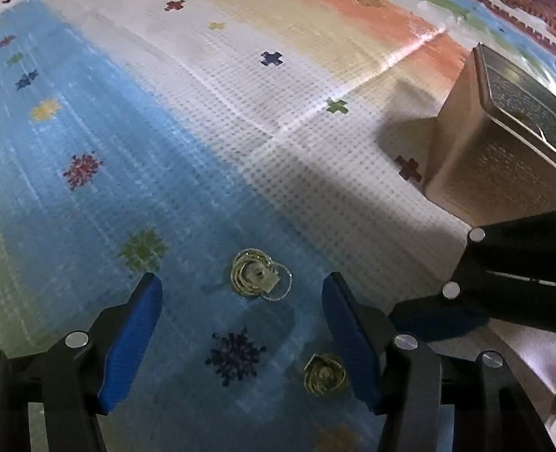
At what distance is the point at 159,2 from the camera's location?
0.22 m

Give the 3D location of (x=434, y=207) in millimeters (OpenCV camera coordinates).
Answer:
(90, -9, 166)

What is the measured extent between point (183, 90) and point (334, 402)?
18.2 cm

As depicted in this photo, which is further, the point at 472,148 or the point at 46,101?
the point at 46,101

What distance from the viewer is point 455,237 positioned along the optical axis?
0.16m

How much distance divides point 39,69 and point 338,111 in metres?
0.22

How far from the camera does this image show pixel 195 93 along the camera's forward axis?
17.3 cm

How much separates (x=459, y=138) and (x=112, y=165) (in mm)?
178

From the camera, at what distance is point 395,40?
0.805 ft

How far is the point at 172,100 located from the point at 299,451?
0.19 m

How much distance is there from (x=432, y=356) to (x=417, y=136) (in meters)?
0.16

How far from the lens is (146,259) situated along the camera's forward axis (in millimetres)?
127

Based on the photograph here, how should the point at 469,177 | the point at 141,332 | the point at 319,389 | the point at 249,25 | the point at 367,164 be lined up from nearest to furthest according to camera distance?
the point at 141,332, the point at 319,389, the point at 469,177, the point at 367,164, the point at 249,25

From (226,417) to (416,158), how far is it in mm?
172

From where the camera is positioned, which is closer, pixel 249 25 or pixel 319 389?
pixel 319 389

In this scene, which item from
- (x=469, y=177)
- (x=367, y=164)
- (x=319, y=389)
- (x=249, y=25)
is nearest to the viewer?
(x=319, y=389)

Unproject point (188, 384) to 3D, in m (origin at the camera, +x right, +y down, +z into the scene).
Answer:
(-0.033, 0.062, 0.109)

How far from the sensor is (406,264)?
145mm

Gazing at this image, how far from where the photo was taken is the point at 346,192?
15.8cm

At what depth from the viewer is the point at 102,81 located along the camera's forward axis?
16.9cm

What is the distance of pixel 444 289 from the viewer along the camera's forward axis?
0.11 m

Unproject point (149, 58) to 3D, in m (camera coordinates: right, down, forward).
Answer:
(-0.086, -0.115, 0.183)

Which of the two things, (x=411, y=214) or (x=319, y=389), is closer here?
(x=319, y=389)
